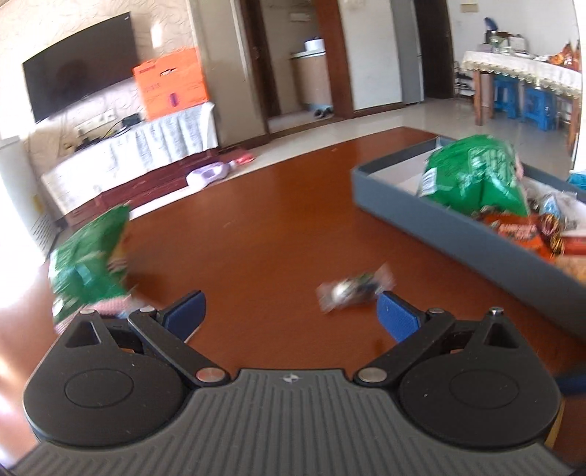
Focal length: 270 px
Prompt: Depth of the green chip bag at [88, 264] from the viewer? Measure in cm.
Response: 18.3 cm.

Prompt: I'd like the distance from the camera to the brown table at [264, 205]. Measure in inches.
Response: 12.9 in.

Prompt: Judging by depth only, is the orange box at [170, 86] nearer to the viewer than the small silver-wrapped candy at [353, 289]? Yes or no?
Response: No.

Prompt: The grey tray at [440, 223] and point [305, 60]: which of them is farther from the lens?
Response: Point [305, 60].

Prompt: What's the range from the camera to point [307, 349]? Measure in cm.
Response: 15.9 cm.

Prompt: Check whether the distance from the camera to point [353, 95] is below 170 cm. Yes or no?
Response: No.

